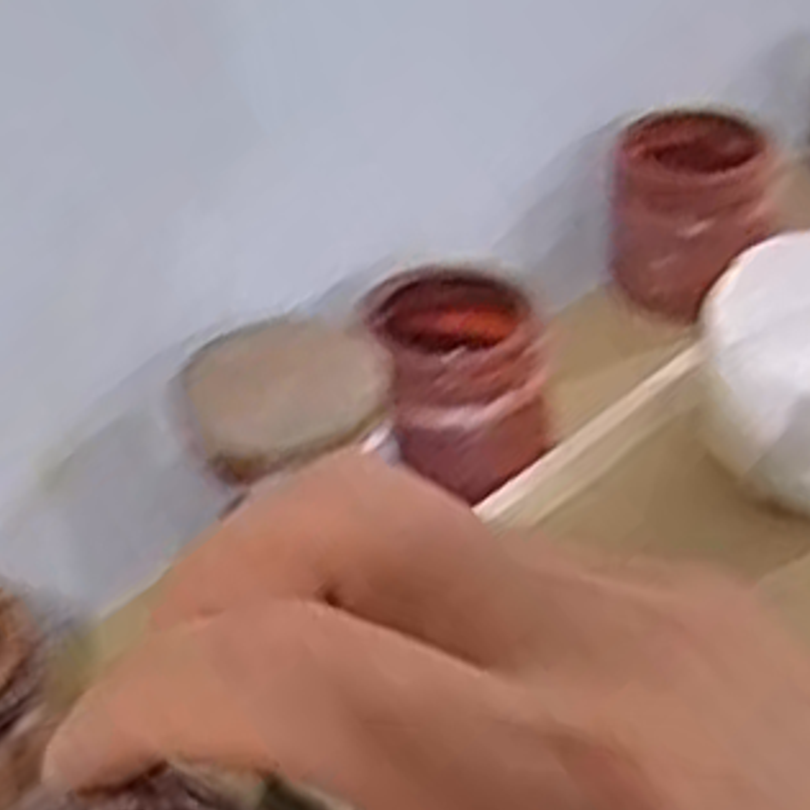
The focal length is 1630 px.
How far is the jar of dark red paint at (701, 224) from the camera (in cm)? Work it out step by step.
Edges: (690, 108), (690, 322)
True size ≈ 7.2 cm
Size in the image = 322 − 108 = 214 px
Depth = focal length × true size ÷ size in the image = 1630 × 7.2 ÷ 214 = 54.8 cm
